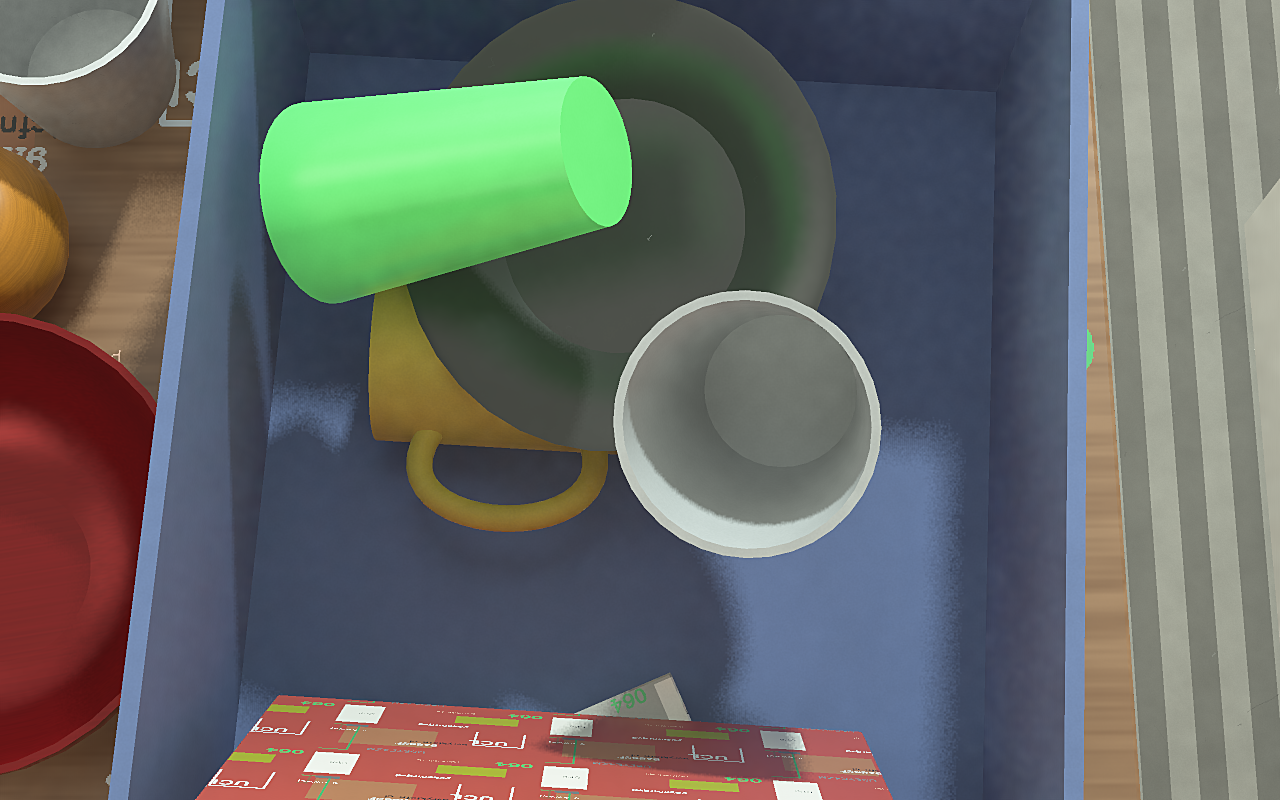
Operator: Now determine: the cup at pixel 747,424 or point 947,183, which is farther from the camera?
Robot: Of the cup at pixel 747,424 and point 947,183, the more remote from the camera is point 947,183.
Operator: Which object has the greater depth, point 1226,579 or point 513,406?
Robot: Of the pair point 1226,579 and point 513,406, the one farther out is point 1226,579.
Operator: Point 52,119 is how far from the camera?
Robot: Along the camera's viewing axis, point 52,119 is 88.0 cm out.
